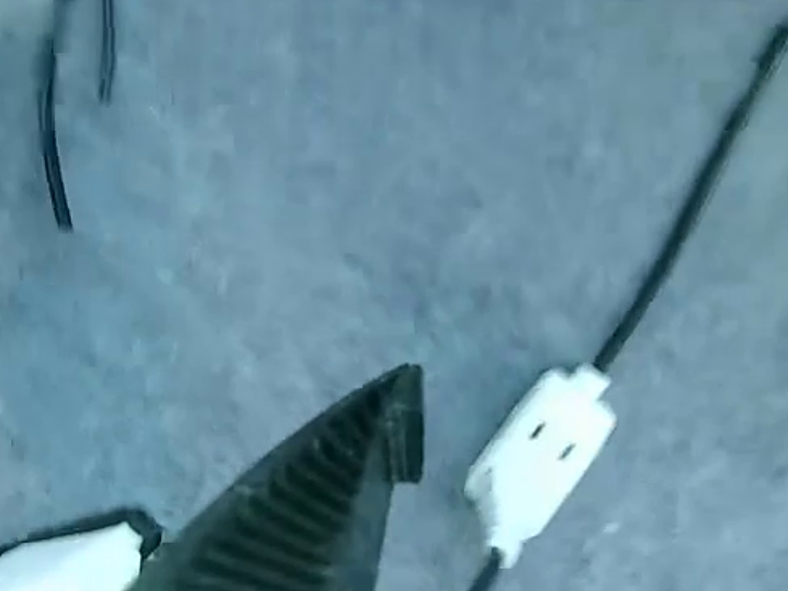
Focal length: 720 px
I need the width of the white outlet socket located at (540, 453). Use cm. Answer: about 3 cm
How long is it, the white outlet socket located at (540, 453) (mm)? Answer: about 66 mm
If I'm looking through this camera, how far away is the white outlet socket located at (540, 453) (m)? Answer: about 0.24 m
